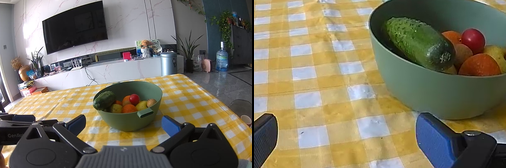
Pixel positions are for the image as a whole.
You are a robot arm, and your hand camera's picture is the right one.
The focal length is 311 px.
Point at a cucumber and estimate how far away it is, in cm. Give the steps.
Location: (417, 42)
Opposite edges: (410, 61), (428, 24)
Size in the image = √((428 - 410)² + (61 - 24)²) = 41 px
Real size ≈ 3.8 cm
Distance from the camera = focal length · real size / size in the image = 311 · 3.8 / 41 = 28.8 cm
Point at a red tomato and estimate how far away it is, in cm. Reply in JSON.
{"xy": [473, 39], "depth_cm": 32.5}
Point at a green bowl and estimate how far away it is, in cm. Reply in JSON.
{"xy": [444, 96], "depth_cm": 28.1}
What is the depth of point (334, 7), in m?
0.582
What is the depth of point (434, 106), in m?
0.299
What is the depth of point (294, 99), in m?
0.358
